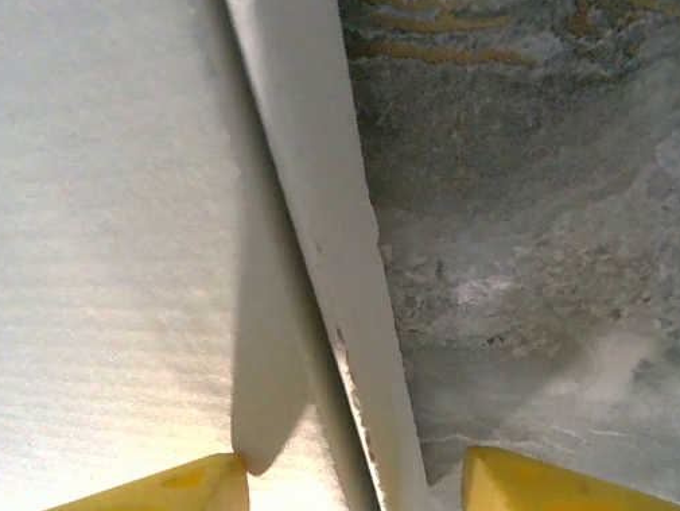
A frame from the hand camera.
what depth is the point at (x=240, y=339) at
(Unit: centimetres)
Its depth is about 8.0 centimetres.
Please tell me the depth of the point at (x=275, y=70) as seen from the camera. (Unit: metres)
Roughly 0.061 metres from the viewpoint.
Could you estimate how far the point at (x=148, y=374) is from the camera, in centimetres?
I'd estimate 9.0 centimetres.
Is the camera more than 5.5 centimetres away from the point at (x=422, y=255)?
yes
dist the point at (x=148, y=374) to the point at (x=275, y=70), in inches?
Approximately 2.2 inches.
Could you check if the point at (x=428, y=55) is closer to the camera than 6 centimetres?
no
